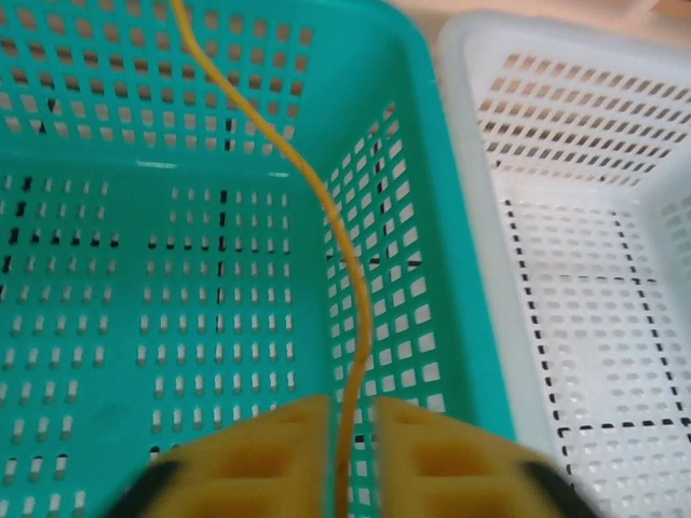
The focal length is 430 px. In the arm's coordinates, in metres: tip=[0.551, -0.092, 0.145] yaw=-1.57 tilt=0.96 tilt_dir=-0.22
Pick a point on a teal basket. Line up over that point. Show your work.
Teal basket: pixel (176, 296)
Going straight down, the gripper lands at: (270, 447)
Offset right in the image ~ -0.054 m
Offset up in the image ~ 0.071 m
Image right, in the arm's axes = (cos(yaw), sin(yaw)) = (cos(-1.57), sin(-1.57)) = (0.001, -1.000)
Image up, in the arm's axes = (-sin(yaw), cos(yaw)) = (1.000, 0.001)
Move = offset right * image right + offset up * image up = -0.054 * (0.001, -1.000) + 0.071 * (1.000, 0.001) = (0.071, 0.054) m
Goal = tip + move = (0.551, -0.092) + (0.071, 0.054) = (0.622, -0.038) m
Distance to move = sqrt(0.071**2 + 0.054**2) = 0.089 m
Lined up to begin with (within 0.02 m)? 0.089 >= 0.02, so no
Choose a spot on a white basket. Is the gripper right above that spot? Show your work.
White basket: pixel (574, 166)
Going straight down, the gripper lands at: (270, 447)
Offset right in the image ~ 0.200 m
Offset up in the image ~ 0.187 m
Image right, in the arm's axes = (cos(yaw), sin(yaw)) = (cos(-1.57), sin(-1.57)) = (0.001, -1.000)
Image up, in the arm's axes = (-sin(yaw), cos(yaw)) = (1.000, 0.001)
Move = offset right * image right + offset up * image up = 0.200 * (0.001, -1.000) + 0.187 * (1.000, 0.001) = (0.187, -0.200) m
Goal = tip + move = (0.551, -0.092) + (0.187, -0.200) = (0.738, -0.292) m
Distance to move = sqrt(0.187**2 + (-0.200)**2) = 0.274 m
Lined up (within 0.02 m)? 0.274 >= 0.02, so no
